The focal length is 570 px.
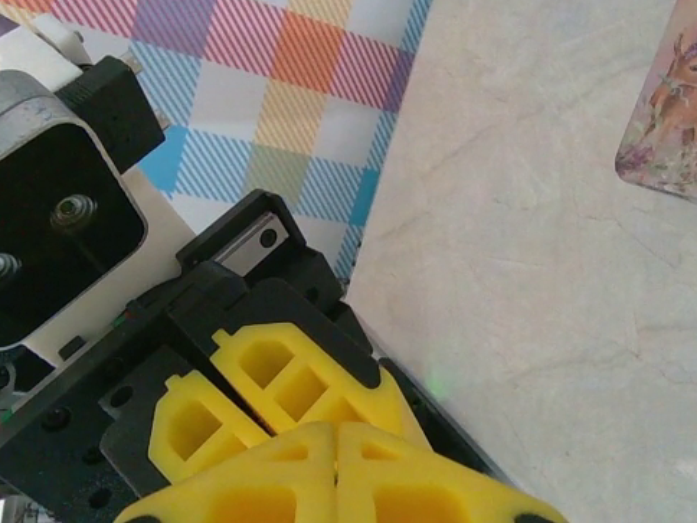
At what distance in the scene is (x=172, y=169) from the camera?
720 mm

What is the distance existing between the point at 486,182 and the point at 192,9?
15.99 inches

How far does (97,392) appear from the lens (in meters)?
0.135

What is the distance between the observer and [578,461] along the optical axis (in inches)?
17.31

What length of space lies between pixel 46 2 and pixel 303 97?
1.055ft

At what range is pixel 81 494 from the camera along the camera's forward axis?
140 millimetres

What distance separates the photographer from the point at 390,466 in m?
0.076

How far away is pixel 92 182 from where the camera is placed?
4.21 inches

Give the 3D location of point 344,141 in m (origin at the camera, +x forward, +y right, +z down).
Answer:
(0.804, -0.005, -0.171)

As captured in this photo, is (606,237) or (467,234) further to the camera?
(467,234)

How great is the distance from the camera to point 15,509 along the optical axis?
35.72 inches

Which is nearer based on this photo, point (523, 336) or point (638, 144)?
point (638, 144)

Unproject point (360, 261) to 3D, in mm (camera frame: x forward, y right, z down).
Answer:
(780, 16, -1)

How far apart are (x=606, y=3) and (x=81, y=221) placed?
19.27 inches

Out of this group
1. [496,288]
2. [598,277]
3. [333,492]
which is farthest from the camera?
[496,288]

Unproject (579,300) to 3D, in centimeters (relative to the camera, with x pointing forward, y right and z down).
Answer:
(45.5, 18.3, 3.0)

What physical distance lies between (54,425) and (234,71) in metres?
0.645

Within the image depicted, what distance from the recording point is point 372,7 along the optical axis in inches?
29.51

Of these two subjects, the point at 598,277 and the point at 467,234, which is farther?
the point at 467,234

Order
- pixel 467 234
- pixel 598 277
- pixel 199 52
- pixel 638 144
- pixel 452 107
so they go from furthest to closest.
1. pixel 199 52
2. pixel 452 107
3. pixel 467 234
4. pixel 598 277
5. pixel 638 144

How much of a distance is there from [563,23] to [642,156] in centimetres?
23.7

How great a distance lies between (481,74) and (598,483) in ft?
1.323

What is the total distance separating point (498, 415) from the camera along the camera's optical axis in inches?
20.32
